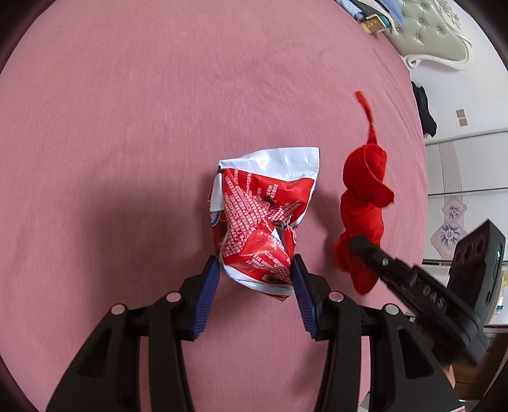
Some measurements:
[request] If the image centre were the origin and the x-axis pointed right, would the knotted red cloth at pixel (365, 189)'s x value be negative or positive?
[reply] positive
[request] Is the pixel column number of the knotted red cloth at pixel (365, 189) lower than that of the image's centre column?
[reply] no
